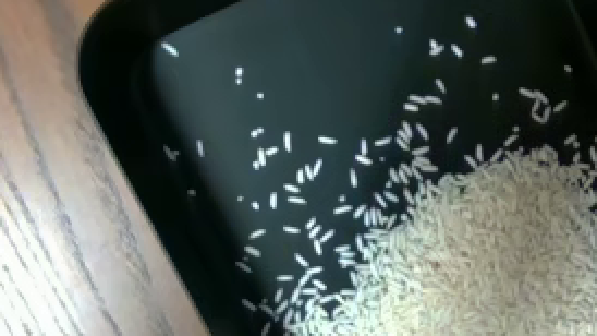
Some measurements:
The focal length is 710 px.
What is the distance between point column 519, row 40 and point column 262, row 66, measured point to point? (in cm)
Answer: 9.8cm.
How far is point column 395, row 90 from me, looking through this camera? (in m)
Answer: 0.264m.
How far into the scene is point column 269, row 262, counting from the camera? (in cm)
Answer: 26.5cm.
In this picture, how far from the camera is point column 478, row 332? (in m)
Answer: 0.269m.
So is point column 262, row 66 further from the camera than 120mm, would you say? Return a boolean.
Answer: True
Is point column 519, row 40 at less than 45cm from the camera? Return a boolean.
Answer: True
